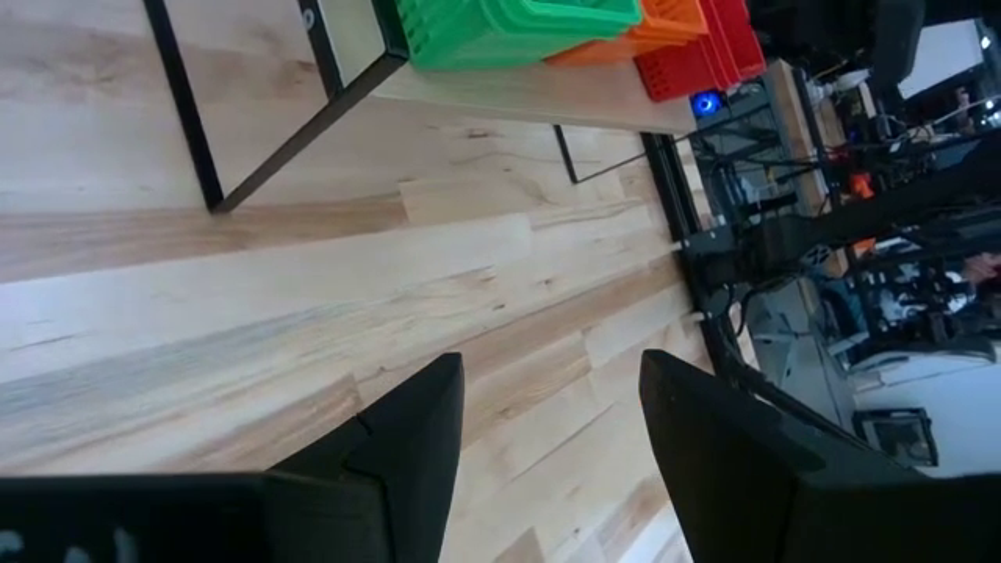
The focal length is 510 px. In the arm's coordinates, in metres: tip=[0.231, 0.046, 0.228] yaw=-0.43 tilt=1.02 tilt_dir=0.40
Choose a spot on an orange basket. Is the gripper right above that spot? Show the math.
Orange basket: pixel (673, 25)
Spot straight below the gripper: (187, 424)
Offset right in the image ≈ 0.148 m
Offset up in the image ≈ 0.224 m
Image right, in the arm's axes = (cos(yaw), sin(yaw)) = (cos(-0.43), sin(-0.43)) = (0.909, -0.417)
Image up, in the arm's axes = (-sin(yaw), cos(yaw)) = (0.417, 0.909)
Move = offset right × image right + offset up × image up = 0.148 × (0.909, -0.417) + 0.224 × (0.417, 0.909) = (0.228, 0.142) m
New position = tip + move = (0.231, 0.046) + (0.228, 0.142) = (0.459, 0.188) m
Distance to move = √(0.228² + 0.142²) = 0.269 m
Lined up (within 0.02 m)? 0.269 ≥ 0.02, so no
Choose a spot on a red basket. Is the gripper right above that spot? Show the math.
Red basket: pixel (696, 68)
Spot straight below the gripper: (187, 424)
Offset right in the image ≈ 0.246 m
Offset up in the image ≈ 0.274 m
Image right, in the arm's axes = (cos(yaw), sin(yaw)) = (cos(-0.43), sin(-0.43)) = (0.909, -0.417)
Image up, in the arm's axes = (-sin(yaw), cos(yaw)) = (0.417, 0.909)
Move = offset right × image right + offset up × image up = 0.246 × (0.909, -0.417) + 0.274 × (0.417, 0.909) = (0.338, 0.146) m
New position = tip + move = (0.231, 0.046) + (0.338, 0.146) = (0.569, 0.192) m
Distance to move = √(0.338² + 0.146²) = 0.368 m
Lined up (within 0.02 m)? 0.368 ≥ 0.02, so no
